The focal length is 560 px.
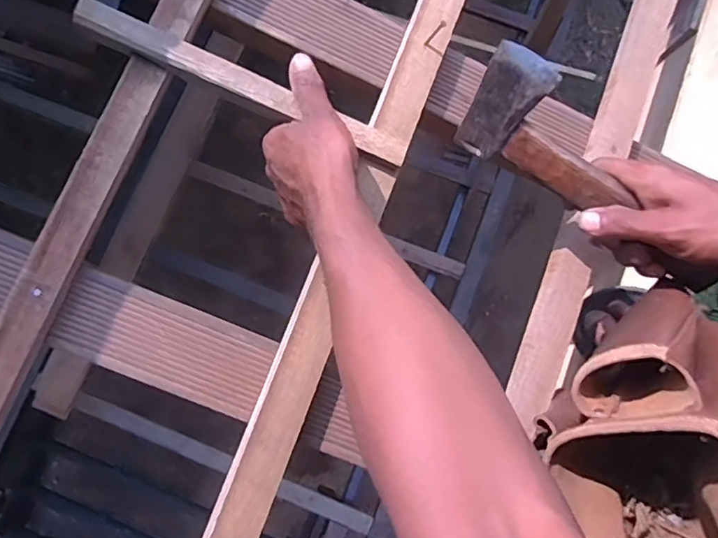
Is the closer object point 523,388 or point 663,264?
point 663,264

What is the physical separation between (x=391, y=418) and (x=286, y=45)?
14.27 inches

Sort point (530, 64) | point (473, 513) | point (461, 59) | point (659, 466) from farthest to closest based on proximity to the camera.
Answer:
1. point (461, 59)
2. point (659, 466)
3. point (530, 64)
4. point (473, 513)

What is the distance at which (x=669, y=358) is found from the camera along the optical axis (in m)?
0.380

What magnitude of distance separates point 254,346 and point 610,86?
420mm

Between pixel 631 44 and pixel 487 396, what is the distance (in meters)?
0.443

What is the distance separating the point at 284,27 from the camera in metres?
0.503

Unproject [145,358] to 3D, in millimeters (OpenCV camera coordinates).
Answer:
(-175, 73, 456)

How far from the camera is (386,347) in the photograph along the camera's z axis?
1.022ft

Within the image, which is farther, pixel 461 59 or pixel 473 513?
pixel 461 59

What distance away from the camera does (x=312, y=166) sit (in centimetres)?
40.9

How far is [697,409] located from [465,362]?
0.147m

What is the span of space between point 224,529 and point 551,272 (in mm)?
356

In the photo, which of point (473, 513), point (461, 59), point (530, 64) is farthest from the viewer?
point (461, 59)

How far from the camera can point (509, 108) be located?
0.446 m

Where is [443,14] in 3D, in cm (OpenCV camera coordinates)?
(7.6, -23.2, 50.4)

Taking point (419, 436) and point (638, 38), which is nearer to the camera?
point (419, 436)

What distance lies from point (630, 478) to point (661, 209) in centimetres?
23.0

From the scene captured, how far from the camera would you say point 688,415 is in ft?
1.131

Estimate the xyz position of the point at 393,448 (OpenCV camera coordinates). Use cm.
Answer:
(1.6, 8.8, 28.3)

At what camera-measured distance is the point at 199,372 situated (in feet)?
1.526

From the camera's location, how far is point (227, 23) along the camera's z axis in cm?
50.7

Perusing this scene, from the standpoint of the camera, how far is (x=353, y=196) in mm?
392
